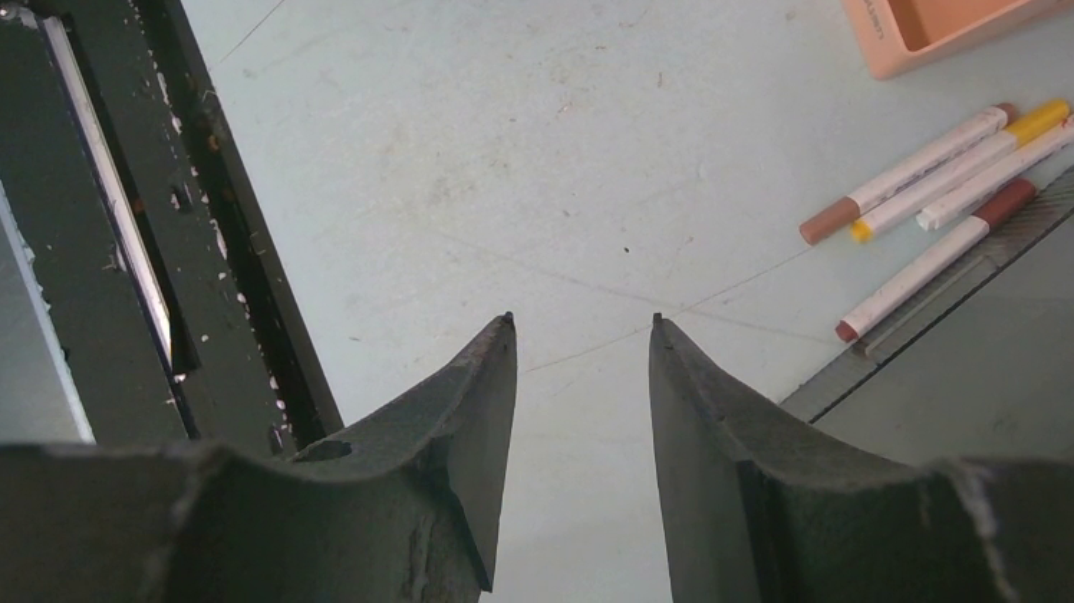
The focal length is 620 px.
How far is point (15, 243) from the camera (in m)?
0.374
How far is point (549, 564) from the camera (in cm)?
34.8
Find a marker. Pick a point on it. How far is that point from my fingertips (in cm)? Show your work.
Where the fingertips would meet: at (581, 329), depth ≈ 14.9 cm
Marker: at (1015, 194), depth ≈ 31.5 cm
Forward = object depth − fingertip depth = 31.5 − 14.9 = 16.6 cm
Right of the fingertips ≈ 22.1 cm
Down from the fingertips ≈ -5.0 cm
Distance = √(forward² + right² + down²) = √(16.6² + 22.1² + (-5.0)²) = 28.1 cm
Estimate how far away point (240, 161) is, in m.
0.368
